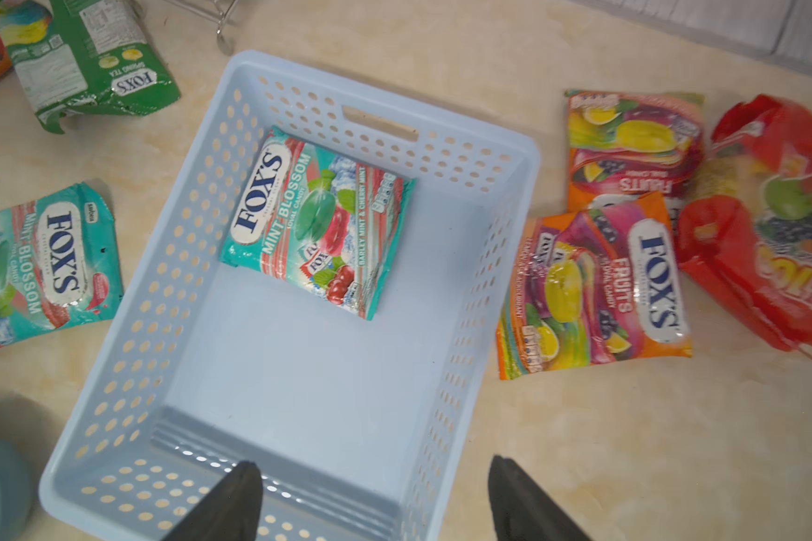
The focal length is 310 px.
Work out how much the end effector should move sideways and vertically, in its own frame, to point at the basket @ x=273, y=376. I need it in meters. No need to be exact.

0.10 meters to the left / 0.11 meters down

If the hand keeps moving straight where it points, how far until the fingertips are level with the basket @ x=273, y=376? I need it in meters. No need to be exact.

0.16 meters

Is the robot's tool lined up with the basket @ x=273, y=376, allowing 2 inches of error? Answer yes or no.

No

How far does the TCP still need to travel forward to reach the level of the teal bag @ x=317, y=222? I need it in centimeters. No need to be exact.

22 centimeters

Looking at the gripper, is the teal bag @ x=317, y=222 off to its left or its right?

Left

